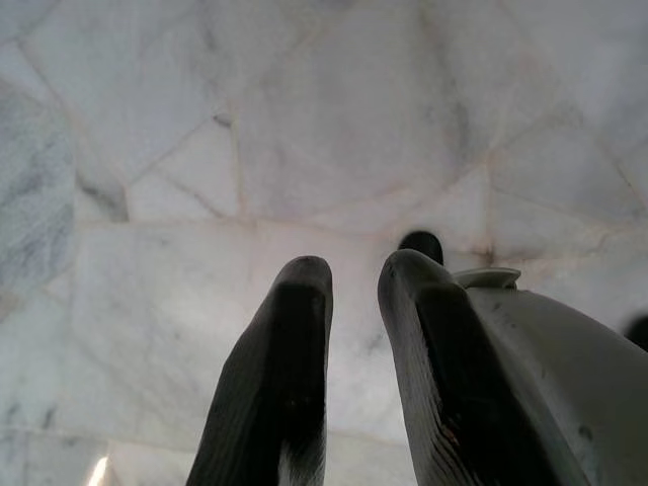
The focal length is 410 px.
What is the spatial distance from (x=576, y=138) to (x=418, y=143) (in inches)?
8.92

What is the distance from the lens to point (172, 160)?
0.676 metres

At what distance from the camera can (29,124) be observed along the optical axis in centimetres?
70.5

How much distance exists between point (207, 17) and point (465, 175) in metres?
0.475

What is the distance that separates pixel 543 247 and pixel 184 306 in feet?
1.887

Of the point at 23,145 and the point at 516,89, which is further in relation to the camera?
the point at 23,145

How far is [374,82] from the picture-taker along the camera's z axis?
629 millimetres

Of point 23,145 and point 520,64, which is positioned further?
point 23,145

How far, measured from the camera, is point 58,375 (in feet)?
2.414

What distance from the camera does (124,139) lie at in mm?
685

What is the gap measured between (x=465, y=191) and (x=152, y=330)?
562 mm

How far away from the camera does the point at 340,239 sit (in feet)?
2.127

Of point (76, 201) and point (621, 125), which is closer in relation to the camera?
point (621, 125)

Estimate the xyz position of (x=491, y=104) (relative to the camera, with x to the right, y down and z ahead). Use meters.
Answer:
(0.247, -0.205, 0.611)

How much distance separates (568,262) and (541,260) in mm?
39

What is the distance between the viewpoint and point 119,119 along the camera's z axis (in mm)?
683

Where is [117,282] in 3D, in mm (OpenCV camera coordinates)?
(-357, 70, 707)

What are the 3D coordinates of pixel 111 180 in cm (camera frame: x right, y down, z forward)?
(-36.0, -10.4, 69.3)

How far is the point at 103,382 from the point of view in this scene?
0.725 metres

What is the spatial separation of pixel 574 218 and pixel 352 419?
45.8cm

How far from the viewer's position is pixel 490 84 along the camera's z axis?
610 mm
